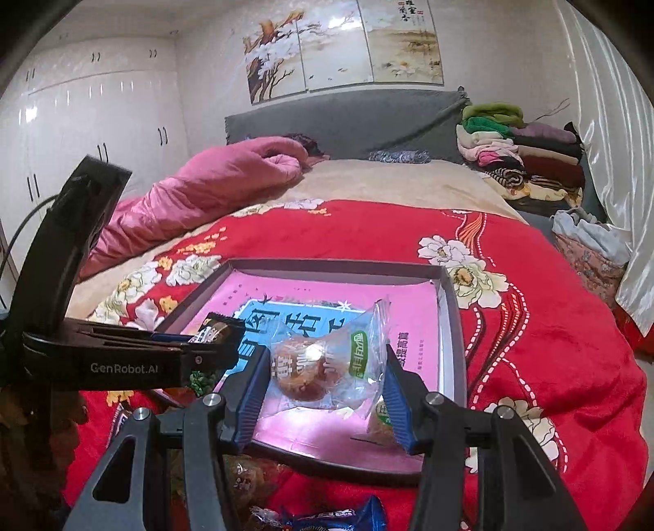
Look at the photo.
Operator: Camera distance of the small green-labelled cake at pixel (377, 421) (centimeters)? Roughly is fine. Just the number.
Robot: 14
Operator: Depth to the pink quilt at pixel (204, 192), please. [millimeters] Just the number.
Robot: 692
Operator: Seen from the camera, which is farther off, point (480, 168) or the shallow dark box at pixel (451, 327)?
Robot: point (480, 168)
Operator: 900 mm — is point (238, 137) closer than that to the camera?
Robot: Nope.
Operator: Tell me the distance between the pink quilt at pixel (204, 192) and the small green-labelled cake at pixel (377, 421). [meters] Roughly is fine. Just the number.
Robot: 0.79
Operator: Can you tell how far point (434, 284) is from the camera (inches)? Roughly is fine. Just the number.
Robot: 10
